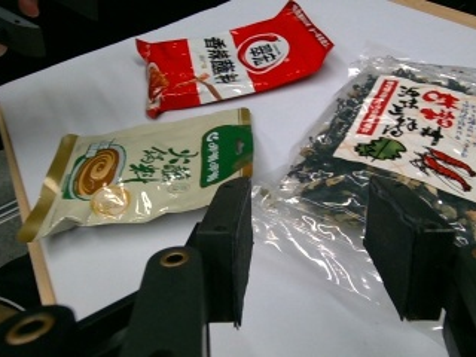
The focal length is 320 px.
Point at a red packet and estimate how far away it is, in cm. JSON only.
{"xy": [228, 64], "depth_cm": 37.8}
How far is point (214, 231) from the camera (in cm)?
7.1
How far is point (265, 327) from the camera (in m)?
0.19
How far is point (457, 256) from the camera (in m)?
0.07
